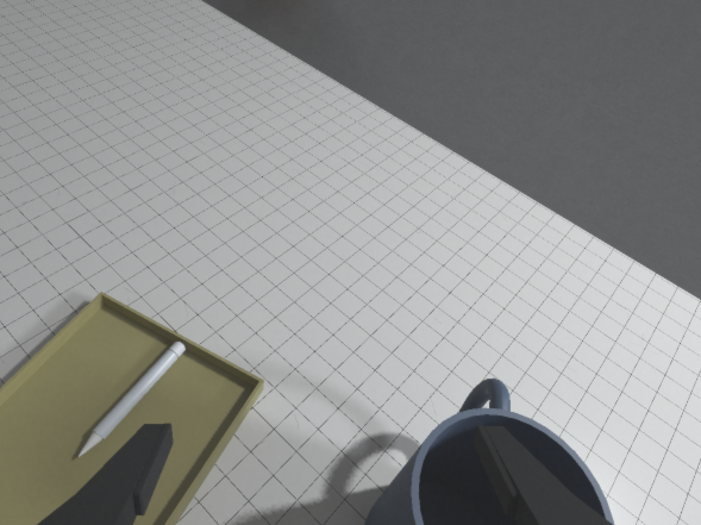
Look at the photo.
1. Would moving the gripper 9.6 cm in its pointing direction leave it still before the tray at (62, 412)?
Yes
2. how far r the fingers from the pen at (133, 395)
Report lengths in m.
0.198 m
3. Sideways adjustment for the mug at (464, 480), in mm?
83 mm to the right
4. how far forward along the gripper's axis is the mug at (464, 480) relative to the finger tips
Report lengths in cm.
10.6 cm
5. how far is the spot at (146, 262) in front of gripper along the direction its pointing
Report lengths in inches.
9.6 in
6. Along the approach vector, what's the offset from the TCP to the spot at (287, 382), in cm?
17.0 cm
